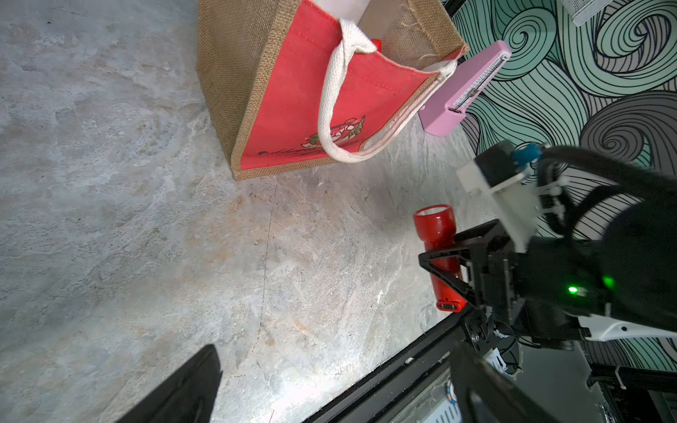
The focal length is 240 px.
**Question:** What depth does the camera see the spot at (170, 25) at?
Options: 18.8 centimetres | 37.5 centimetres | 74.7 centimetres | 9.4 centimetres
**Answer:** 37.5 centimetres

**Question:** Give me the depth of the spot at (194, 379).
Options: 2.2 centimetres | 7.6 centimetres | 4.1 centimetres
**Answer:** 7.6 centimetres

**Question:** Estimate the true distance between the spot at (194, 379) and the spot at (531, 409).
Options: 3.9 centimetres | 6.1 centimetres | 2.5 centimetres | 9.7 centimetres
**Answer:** 9.7 centimetres

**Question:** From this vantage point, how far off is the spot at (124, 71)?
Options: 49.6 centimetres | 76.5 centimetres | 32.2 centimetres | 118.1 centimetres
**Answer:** 32.2 centimetres

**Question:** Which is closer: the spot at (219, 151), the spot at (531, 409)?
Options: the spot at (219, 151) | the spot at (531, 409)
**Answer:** the spot at (531, 409)

